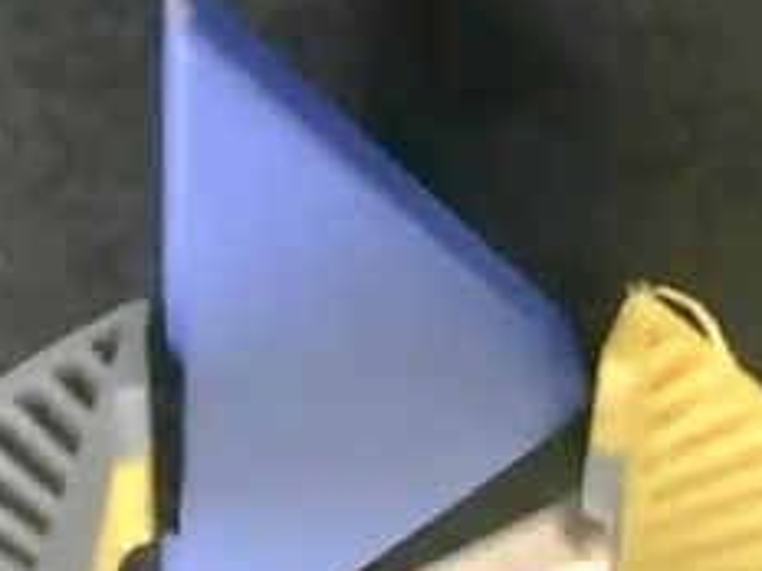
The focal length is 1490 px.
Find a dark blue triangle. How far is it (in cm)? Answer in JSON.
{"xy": [297, 218], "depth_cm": 12.1}
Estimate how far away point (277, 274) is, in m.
0.123
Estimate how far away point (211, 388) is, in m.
0.129
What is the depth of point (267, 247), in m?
0.122
